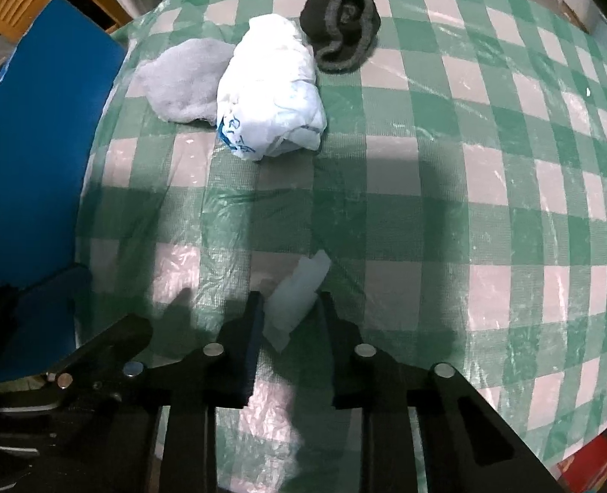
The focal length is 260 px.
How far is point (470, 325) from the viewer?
0.383ft

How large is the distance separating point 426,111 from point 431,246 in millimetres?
79

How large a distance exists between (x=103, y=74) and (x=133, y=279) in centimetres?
19.1

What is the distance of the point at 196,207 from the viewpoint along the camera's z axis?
139 millimetres

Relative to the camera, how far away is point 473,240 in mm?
122

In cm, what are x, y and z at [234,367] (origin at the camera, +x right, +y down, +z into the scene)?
(-2.1, 3.8, 7.4)

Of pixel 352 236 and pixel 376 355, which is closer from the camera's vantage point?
pixel 376 355

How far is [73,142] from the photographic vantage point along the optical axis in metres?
0.139

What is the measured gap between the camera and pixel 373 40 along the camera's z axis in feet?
0.433

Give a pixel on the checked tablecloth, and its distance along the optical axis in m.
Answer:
(471, 197), 0.124 m

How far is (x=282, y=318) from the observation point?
12.9cm

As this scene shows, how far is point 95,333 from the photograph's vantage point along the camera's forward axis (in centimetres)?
13.3

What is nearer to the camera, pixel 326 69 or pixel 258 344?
pixel 258 344

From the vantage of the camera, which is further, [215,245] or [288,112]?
[215,245]

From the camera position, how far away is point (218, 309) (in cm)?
13.4

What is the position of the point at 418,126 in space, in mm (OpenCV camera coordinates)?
(66, -67, 130)

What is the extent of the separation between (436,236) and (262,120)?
4.04 inches

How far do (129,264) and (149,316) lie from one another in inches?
1.33
